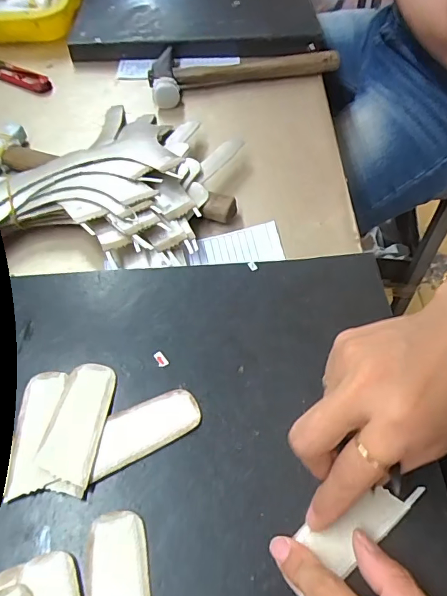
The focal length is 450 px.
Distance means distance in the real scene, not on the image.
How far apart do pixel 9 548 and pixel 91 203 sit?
0.779 ft

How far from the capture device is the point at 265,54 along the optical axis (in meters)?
0.53

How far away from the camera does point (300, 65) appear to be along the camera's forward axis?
1.654 feet

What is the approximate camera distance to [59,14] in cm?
53.8

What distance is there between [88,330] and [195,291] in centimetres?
7.8

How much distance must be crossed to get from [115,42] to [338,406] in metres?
0.50

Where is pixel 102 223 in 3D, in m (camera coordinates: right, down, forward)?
(-0.096, -0.059, 0.360)

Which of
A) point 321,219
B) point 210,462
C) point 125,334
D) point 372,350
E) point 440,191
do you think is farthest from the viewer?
point 440,191

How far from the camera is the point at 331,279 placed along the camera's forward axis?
32.9cm

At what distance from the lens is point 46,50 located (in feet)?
1.81

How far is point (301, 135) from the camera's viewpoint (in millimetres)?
458

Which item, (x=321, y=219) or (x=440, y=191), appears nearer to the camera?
(x=321, y=219)

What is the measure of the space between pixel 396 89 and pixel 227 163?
38.1 cm

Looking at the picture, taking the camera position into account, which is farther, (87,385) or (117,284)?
(117,284)

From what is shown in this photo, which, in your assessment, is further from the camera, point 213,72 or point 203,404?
point 213,72

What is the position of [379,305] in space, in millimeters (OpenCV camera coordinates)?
(109, 5, 310)

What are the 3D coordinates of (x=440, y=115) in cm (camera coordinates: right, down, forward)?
(30.2, -25.5, 60.8)

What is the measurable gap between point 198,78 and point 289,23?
0.31 metres

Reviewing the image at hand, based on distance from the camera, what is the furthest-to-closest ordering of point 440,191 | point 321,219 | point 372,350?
point 440,191 → point 321,219 → point 372,350

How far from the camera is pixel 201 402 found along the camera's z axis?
0.28m

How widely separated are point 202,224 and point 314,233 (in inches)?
3.83

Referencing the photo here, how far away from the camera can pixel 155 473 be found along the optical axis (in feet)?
0.86

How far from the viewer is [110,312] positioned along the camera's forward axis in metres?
0.32
